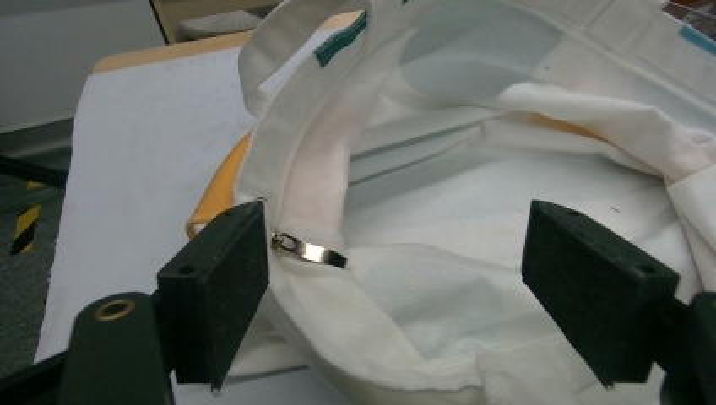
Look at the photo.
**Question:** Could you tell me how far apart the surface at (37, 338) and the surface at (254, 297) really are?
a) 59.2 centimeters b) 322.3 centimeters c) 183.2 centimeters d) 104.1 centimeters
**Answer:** d

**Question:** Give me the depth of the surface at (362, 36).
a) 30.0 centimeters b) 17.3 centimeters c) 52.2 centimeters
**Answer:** b

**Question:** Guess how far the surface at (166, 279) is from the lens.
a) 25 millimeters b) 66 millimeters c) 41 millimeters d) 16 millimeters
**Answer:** b

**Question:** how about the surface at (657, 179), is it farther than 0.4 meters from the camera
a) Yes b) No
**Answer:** b

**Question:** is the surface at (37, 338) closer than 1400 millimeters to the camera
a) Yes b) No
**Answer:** a

